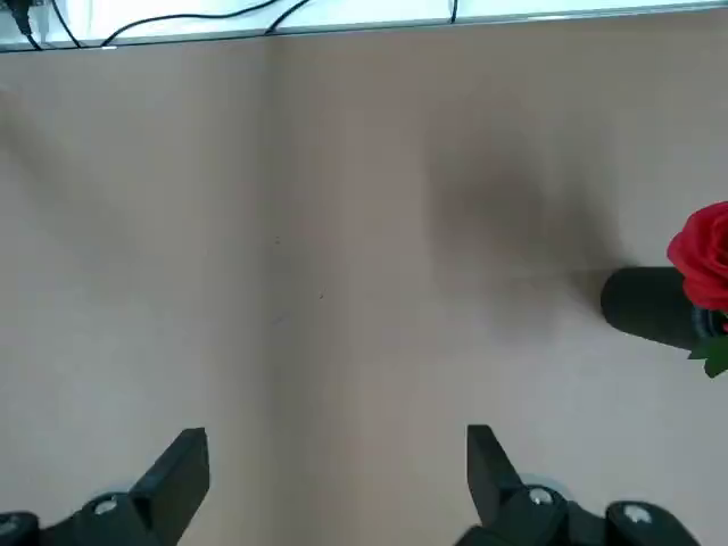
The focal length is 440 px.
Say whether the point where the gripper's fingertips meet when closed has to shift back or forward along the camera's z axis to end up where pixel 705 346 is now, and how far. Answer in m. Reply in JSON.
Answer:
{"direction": "forward", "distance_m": 0.235}

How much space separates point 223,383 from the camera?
25.63 inches

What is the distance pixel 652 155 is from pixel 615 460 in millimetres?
450

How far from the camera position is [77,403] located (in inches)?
25.74

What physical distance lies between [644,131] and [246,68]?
1.932 feet

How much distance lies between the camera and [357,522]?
0.652 metres

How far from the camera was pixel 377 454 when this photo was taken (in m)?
0.650

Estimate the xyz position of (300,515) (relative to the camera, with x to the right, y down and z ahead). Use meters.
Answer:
(-0.096, 0.360, 0.653)

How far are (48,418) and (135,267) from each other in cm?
26.2

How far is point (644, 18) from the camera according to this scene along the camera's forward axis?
0.633 m

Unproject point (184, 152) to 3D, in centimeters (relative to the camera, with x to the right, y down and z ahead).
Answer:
(-26.7, -18.0, 64.8)

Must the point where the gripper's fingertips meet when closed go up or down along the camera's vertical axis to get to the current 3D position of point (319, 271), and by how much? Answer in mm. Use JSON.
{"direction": "up", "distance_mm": 60}

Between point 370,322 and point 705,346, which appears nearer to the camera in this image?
point 705,346

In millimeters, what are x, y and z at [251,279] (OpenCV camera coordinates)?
(-167, 6, 649)

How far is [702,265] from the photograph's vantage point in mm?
323

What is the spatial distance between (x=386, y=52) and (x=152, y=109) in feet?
1.162

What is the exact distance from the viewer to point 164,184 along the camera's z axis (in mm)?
649

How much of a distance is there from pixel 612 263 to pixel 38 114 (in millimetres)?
877

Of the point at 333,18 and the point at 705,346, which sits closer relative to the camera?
the point at 705,346

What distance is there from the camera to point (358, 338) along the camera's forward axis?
64.7 cm

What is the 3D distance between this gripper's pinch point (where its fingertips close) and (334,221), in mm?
509

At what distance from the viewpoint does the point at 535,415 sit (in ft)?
2.117

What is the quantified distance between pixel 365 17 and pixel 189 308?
1.645ft

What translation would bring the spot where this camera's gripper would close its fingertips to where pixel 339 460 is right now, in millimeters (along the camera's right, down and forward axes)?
(-30, 220, 495)

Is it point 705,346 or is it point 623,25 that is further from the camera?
point 623,25
